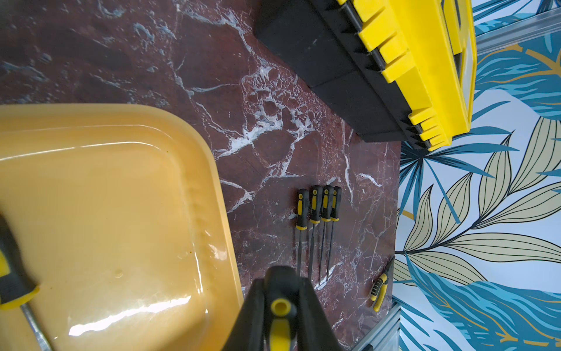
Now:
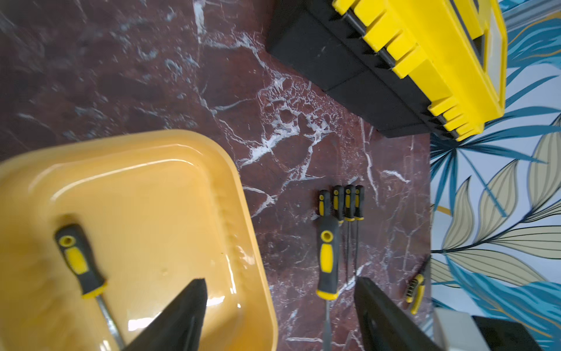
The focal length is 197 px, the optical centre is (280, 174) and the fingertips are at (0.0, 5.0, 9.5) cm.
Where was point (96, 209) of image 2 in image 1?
[28, 194]
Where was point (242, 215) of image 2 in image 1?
[217, 210]
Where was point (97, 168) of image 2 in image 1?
[32, 143]
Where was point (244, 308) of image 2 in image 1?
[212, 313]
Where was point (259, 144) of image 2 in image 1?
[239, 134]
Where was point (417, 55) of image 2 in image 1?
[407, 61]
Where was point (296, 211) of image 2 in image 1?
[274, 209]
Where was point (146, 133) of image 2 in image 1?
[102, 105]
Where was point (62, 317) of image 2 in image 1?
out of view
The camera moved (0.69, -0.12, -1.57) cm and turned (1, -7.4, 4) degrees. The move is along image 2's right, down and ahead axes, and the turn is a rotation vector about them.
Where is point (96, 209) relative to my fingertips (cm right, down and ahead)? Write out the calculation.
Same point in image 1: (28, 194)
Lens distortion: small
With the camera's turn undone = (28, 194) rotated by (-1, 7.4, -4) degrees = (87, 209)
Shift in x = 87 - 96 = -9 px, too small to triangulate
Estimated depth ≈ 17.6 cm
Right of the camera ≈ -16.5 cm
Down from the camera ≈ 2.9 cm
From the fingertips = (right, down, depth) - fingertips = (-16.5, 2.9, 17.6) - (0.0, 5.0, 9.5) = (-16.5, -2.1, 8.1) cm
Between the fingers? no
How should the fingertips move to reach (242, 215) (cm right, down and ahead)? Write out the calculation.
Same point in image 1: (217, 210)
Lens distortion: small
With the camera's turn undone = (217, 210) rotated by (-1, 7.4, -4) degrees = (247, 216)
Shift in x = 247 - 242 = 5 px, too small to triangulate
Estimated depth ≈ 19.2 cm
Right of the camera ≈ -3.7 cm
Down from the camera ≈ 3.7 cm
From the fingertips = (right, down, depth) - fingertips = (-3.7, 3.7, 19.2) - (0.0, 5.0, 9.5) = (-3.7, -1.3, 9.7) cm
Between the fingers? no
